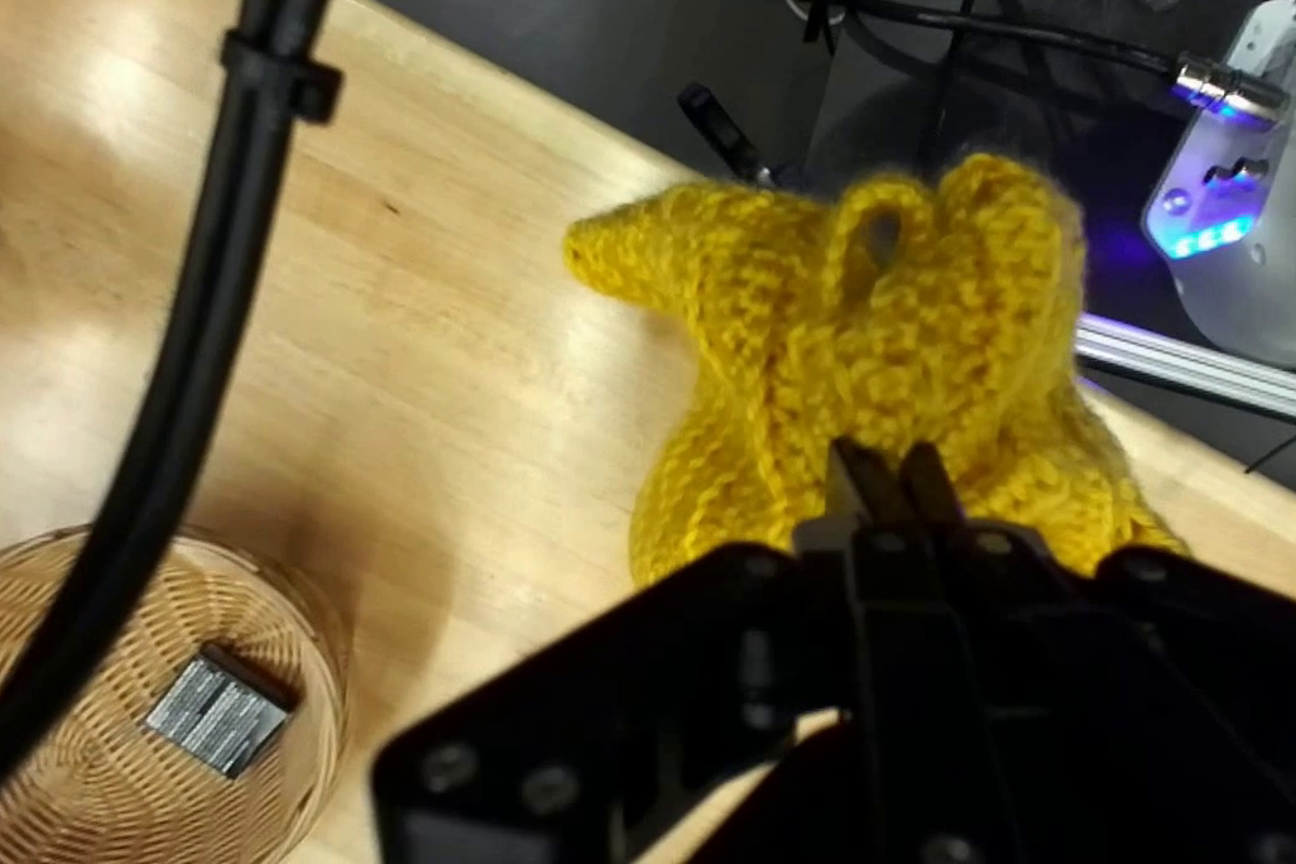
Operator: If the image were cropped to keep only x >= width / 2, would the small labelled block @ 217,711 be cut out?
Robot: yes
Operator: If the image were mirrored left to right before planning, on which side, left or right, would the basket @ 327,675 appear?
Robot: right
